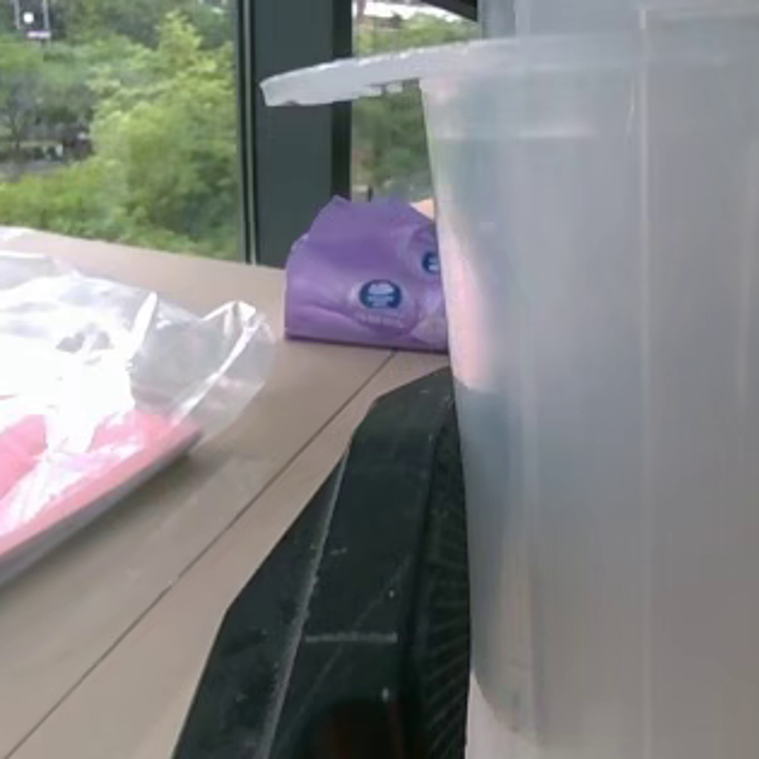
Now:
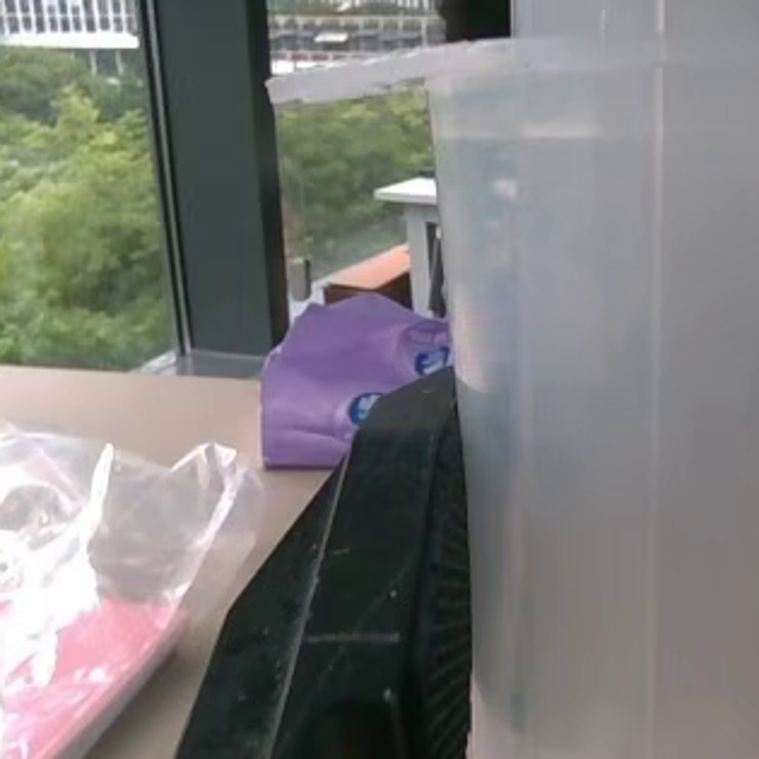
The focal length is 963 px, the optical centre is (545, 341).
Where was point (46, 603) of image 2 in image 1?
[89, 405]
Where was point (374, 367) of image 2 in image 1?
[387, 259]
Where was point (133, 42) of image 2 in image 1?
out of view
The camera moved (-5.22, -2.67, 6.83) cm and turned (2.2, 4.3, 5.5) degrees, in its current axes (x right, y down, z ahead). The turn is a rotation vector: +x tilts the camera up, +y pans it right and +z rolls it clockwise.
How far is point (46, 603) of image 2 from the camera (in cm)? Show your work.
In image 1: (89, 405)
Lens distortion: small
Without the rotation = (89, 405) rotated by (-2.2, -4.3, -5.5) degrees = (6, 494)
Shift in y = 494 − 603 = -109 px
Pixels from centre = 494 − 341 = 153 px
Depth = (focal length × move down − pixels from centre × move ahead) ÷ shift = (963 × (-2.67) − 153 × 6.83) ÷ (-109) = (-2571.21 − 1044.99) ÷ (-109) = -3616.2 ÷ (-109) = 33.2 cm
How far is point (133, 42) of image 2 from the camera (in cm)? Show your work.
In image 1: out of view, so can't triangulate
Depth ≈ 116.7 cm
